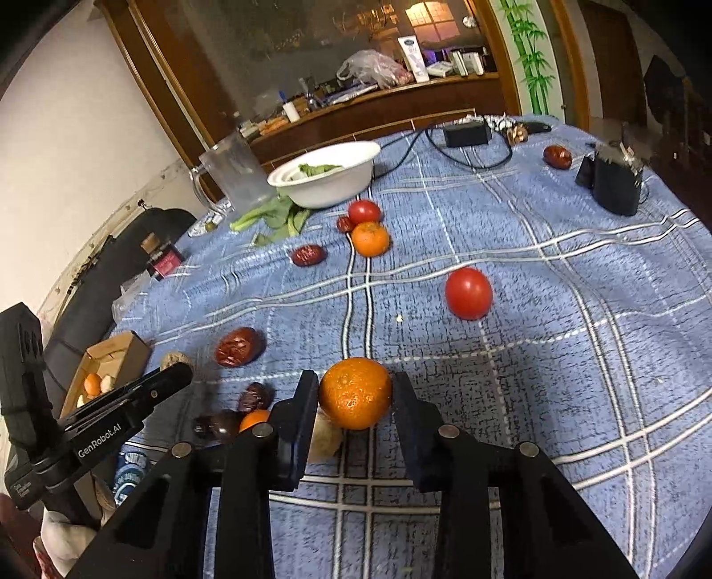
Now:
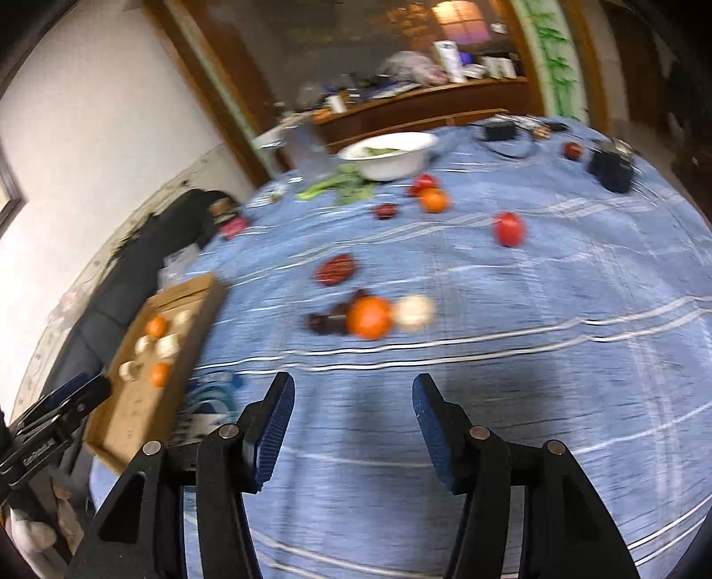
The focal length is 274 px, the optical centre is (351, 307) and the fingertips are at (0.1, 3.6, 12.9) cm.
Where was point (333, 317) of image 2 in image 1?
[217, 429]
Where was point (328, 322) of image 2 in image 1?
[213, 432]
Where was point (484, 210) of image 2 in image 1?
[435, 251]
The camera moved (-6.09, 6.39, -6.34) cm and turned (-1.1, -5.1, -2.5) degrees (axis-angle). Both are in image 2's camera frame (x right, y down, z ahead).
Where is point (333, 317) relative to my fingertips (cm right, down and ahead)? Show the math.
Same point in image 1: (217, 429)
Lens distortion: too large to triangulate
Depth by eye ≈ 21.9 cm
Right of the camera = (x - centre x) * depth / focal length = (333 - 351) * 21.9 / 274 = -1.4 cm
Down from the camera = (y - centre y) * depth / focal length = (317 - 307) * 21.9 / 274 = 0.8 cm
Offset = (right, down, depth) - fingertips = (-1.4, 0.8, 21.9) - (0.1, 3.6, 12.9) = (-1.5, -2.8, 9.0) cm
Between the fingers? no
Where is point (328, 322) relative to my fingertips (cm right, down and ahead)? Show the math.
Same point in image 1: (213, 432)
Lens distortion: too large to triangulate
Depth by eye ≈ 22.6 cm
Right of the camera = (x - centre x) * depth / focal length = (328 - 351) * 22.6 / 274 = -1.9 cm
Down from the camera = (y - centre y) * depth / focal length = (322 - 307) * 22.6 / 274 = 1.2 cm
Offset = (right, down, depth) - fingertips = (-1.9, 1.2, 22.6) - (0.1, 3.6, 12.9) = (-2.0, -2.4, 9.7) cm
Between the fingers? no
